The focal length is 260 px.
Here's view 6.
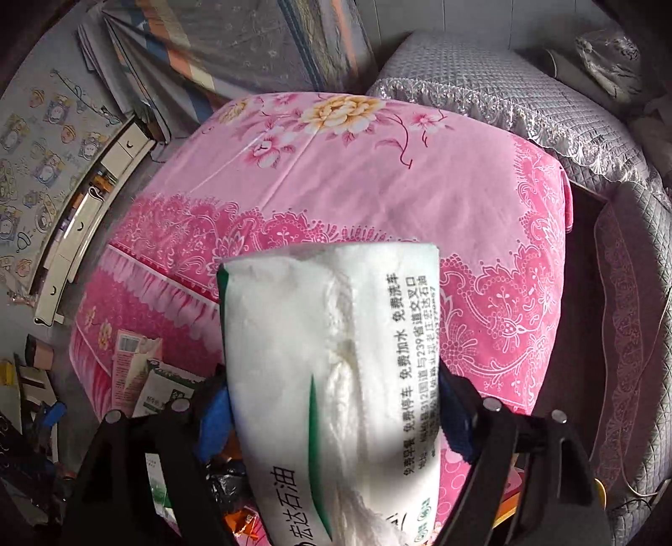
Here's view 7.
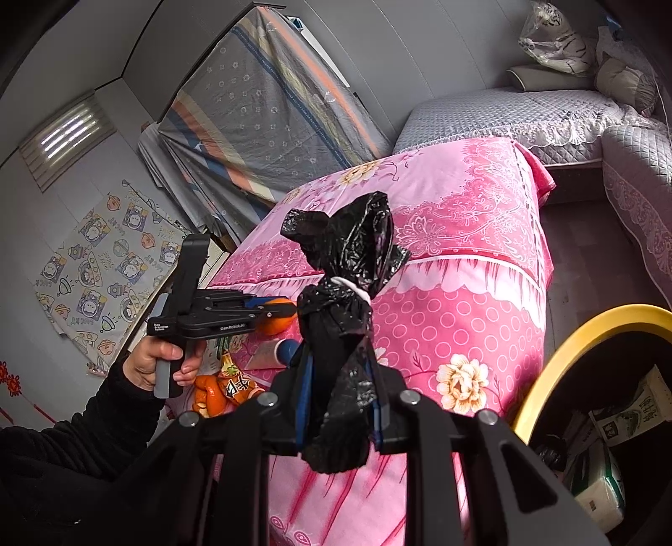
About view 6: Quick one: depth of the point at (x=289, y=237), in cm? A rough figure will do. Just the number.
28

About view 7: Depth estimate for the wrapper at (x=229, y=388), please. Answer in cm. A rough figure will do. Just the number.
27

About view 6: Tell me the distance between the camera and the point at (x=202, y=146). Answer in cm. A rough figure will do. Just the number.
41

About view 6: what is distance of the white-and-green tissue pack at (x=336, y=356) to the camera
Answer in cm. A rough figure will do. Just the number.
8

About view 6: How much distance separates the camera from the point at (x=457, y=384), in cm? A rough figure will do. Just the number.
8

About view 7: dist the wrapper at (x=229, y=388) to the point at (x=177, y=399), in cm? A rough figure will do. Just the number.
25

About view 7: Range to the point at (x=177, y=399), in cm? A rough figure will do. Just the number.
40

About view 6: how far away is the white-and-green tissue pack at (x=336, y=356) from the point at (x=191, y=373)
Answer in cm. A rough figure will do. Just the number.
23

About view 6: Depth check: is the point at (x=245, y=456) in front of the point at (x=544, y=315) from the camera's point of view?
yep

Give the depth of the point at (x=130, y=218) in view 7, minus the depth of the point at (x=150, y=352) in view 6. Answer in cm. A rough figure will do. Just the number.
167

